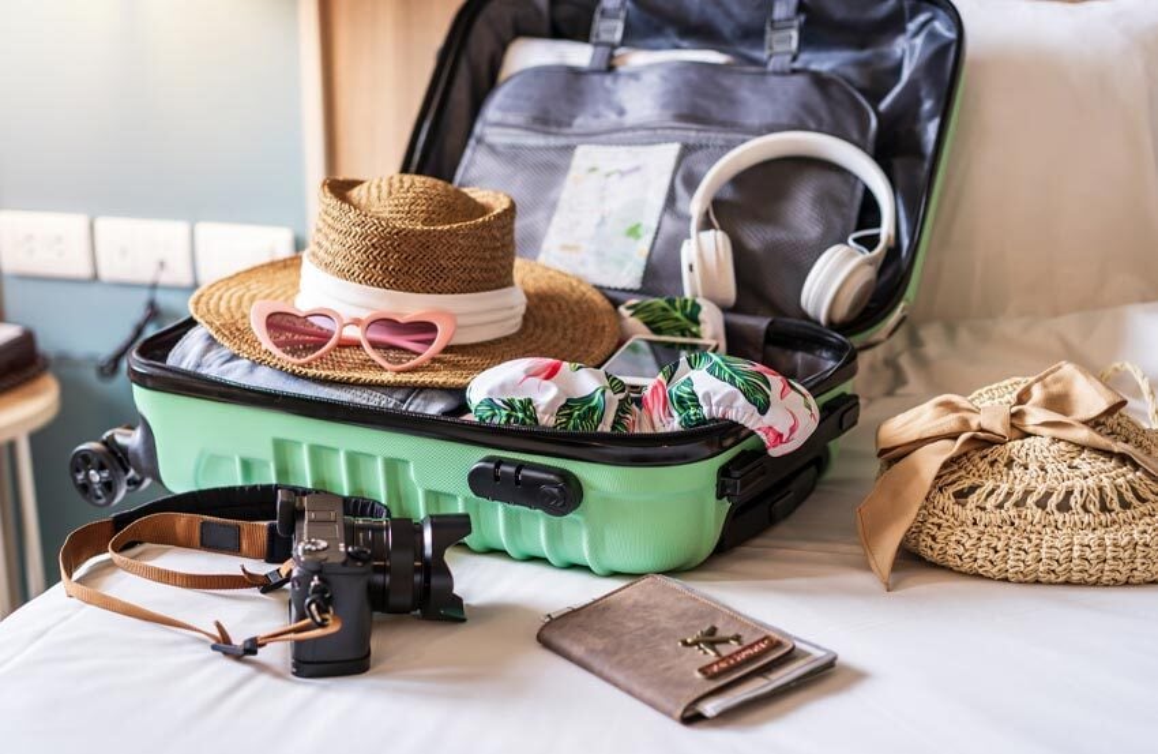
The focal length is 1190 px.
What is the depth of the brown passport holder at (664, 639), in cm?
71.1
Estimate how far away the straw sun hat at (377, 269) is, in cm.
93.8
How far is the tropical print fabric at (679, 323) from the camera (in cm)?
105.1
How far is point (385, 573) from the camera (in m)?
0.728
